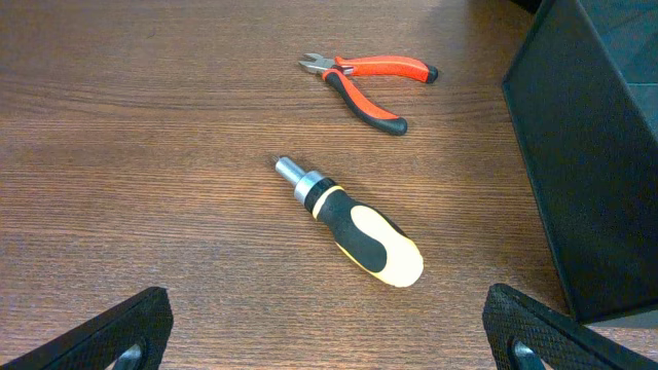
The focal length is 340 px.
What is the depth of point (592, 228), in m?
0.17
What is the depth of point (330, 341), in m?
0.18
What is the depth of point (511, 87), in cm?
25.8
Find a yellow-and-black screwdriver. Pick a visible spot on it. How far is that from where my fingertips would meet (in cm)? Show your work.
Where the fingertips would meet: at (326, 303), depth ≈ 9.5 cm
Yellow-and-black screwdriver: at (373, 242), depth ≈ 17.3 cm
Forward = object depth - fingertip depth = 17.3 - 9.5 = 7.8 cm
Right of the fingertips ≈ 2.4 cm
Down from the fingertips ≈ -0.5 cm
Total distance = √(forward² + right² + down²) = √(7.8² + 2.4² + (-0.5)²) = 8.2 cm
